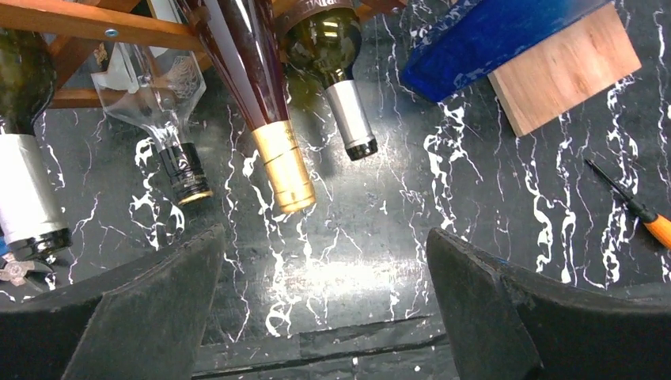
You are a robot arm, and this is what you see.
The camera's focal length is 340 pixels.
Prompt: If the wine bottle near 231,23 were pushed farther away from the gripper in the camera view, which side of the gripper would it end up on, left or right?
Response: left

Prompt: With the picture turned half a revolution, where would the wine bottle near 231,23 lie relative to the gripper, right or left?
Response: right

